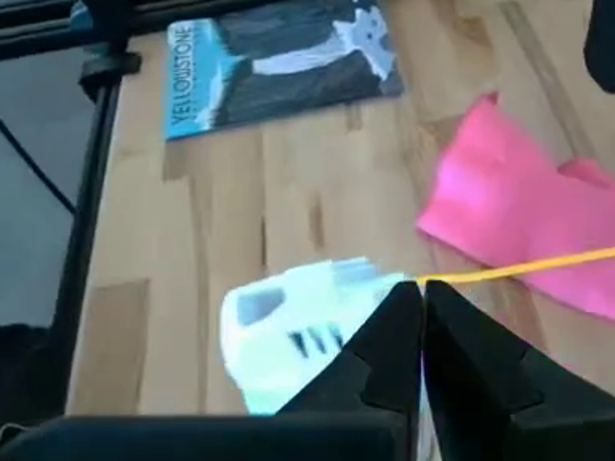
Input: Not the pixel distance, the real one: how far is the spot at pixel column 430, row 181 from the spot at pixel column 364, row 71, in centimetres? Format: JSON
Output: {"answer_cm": 14}
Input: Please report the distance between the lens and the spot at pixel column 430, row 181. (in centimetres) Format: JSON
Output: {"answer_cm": 40}
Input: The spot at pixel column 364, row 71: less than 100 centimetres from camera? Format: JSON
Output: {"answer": true}
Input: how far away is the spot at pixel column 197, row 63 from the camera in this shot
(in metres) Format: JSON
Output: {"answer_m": 0.52}
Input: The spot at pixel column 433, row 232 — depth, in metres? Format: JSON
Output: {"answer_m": 0.37}
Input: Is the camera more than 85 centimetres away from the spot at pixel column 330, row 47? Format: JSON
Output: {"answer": false}
